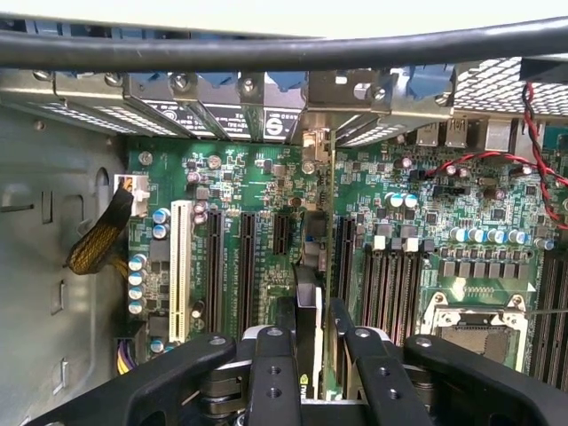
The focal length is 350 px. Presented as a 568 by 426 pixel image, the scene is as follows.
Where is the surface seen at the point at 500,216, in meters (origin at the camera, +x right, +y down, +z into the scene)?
(0.144, 0.000, 0.229)

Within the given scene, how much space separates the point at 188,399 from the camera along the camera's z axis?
0.303 feet

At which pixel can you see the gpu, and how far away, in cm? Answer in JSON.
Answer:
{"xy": [311, 294], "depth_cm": 14.7}

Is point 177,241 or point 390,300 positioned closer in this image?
point 177,241

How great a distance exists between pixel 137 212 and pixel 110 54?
14.1 cm

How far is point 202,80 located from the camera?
10.5 cm

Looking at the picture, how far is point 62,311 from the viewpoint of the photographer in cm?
16.4

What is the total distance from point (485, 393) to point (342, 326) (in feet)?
0.159

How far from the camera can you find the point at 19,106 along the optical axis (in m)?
0.119

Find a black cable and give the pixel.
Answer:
(267,49)

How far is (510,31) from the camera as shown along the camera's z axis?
6.7 centimetres

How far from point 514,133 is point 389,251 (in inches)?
3.83

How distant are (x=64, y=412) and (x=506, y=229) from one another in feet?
0.831

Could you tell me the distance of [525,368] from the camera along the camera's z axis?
24.2cm

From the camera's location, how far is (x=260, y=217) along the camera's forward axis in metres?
0.221

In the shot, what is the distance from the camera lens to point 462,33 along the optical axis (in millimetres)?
67

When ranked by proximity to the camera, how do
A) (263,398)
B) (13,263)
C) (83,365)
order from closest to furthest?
(263,398)
(13,263)
(83,365)

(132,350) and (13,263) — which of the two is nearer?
(13,263)

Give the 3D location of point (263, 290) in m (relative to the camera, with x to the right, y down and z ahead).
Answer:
(-0.013, 0.048, 0.226)
